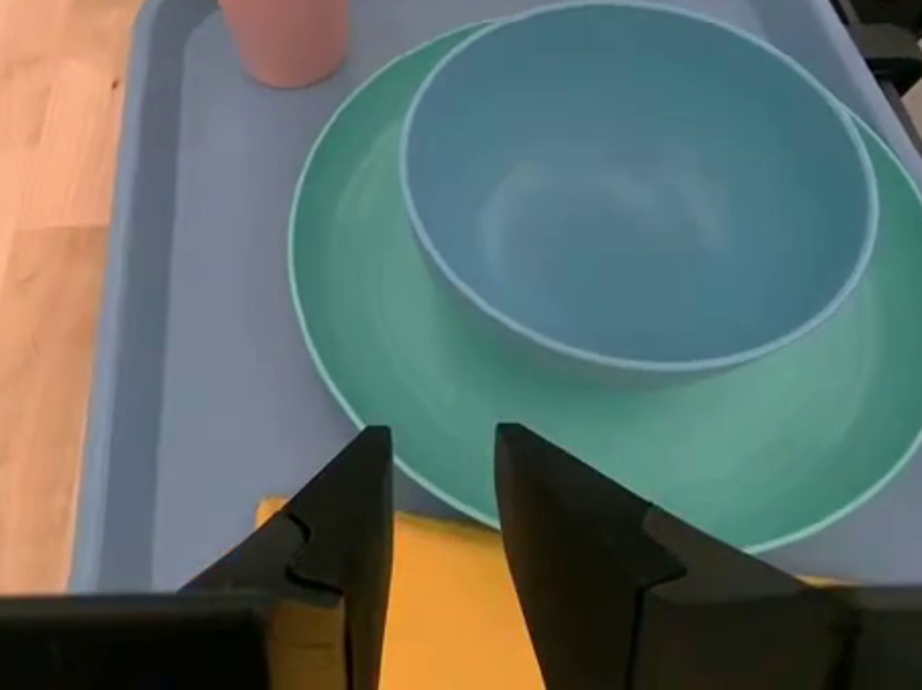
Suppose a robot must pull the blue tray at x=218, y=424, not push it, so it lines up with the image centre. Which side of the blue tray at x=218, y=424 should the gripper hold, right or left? right
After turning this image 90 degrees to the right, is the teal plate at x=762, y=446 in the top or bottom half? bottom
